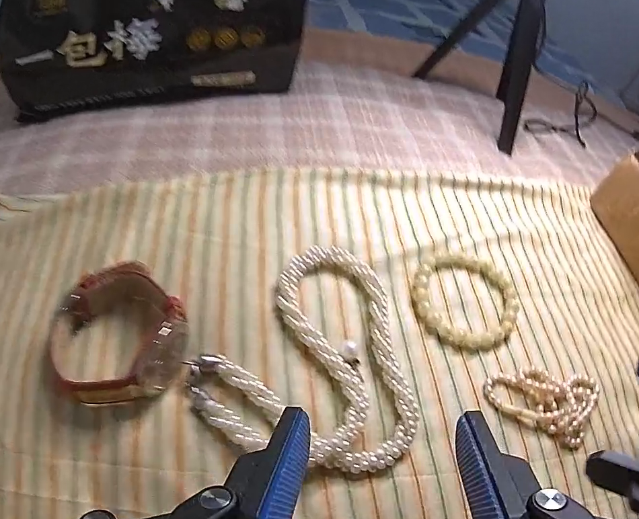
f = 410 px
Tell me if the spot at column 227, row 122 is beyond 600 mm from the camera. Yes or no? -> no
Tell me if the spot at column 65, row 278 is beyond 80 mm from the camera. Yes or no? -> yes
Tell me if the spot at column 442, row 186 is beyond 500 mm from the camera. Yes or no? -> no
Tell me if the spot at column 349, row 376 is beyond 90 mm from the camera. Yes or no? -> yes
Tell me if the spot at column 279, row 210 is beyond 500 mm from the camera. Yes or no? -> no
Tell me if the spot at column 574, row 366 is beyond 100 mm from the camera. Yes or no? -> yes
